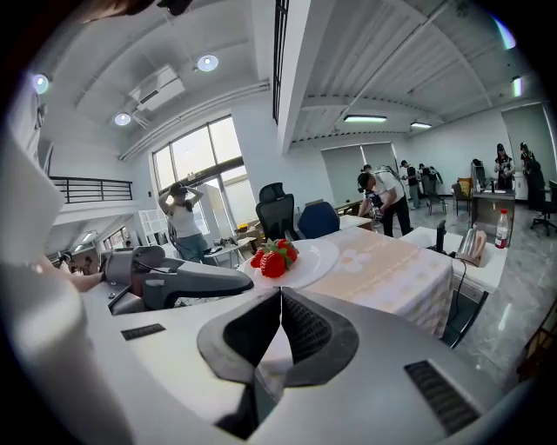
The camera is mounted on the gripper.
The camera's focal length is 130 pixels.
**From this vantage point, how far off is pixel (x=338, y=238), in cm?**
72.0

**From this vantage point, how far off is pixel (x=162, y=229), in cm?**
325.3

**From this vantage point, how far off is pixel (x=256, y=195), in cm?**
392.7

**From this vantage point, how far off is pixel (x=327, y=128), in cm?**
315.1

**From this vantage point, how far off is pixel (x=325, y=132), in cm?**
343.2

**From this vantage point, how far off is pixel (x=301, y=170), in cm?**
390.7

